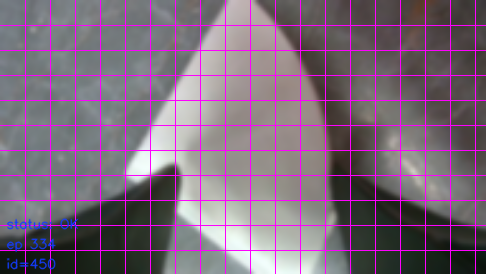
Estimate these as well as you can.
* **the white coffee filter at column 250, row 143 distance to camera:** 16cm
